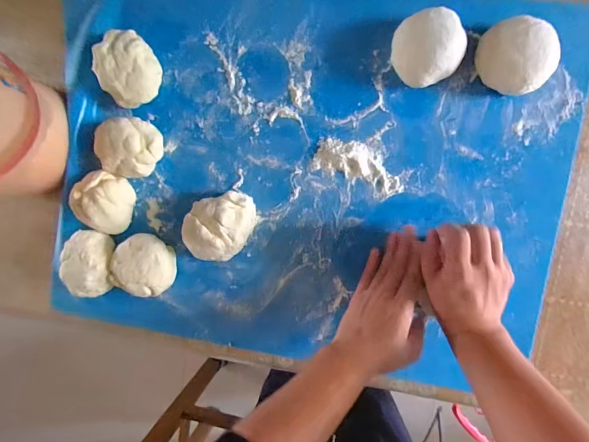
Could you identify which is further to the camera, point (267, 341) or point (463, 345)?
point (267, 341)

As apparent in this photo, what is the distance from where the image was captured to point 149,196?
0.47 metres

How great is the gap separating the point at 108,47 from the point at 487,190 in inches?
20.11

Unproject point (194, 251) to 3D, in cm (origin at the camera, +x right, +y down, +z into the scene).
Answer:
(-13.2, 4.0, 42.8)

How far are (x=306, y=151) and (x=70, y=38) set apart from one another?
1.195 ft

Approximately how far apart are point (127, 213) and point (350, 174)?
0.32 metres

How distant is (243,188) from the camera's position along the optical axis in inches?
17.66

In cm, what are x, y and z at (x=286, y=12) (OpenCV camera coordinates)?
(-1.0, -26.8, 41.6)

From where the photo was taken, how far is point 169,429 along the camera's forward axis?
2.355ft

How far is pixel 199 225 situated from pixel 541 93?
0.45 metres

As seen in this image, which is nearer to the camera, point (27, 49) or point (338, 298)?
point (338, 298)

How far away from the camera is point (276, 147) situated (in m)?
0.44

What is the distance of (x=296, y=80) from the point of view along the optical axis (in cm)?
42.4

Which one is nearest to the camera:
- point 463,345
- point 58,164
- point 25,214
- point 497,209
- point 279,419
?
point 279,419

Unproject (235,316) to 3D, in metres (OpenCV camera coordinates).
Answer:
(-0.086, 0.138, 0.470)

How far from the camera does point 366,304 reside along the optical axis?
390mm

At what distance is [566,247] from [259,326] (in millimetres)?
414

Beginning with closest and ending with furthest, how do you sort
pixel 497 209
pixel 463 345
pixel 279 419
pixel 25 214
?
pixel 279 419 → pixel 463 345 → pixel 497 209 → pixel 25 214

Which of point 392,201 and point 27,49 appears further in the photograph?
point 27,49

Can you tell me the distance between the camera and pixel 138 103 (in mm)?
440

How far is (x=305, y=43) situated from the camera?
1.370ft

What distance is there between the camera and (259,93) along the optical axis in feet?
1.42

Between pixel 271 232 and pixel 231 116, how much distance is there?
166 mm
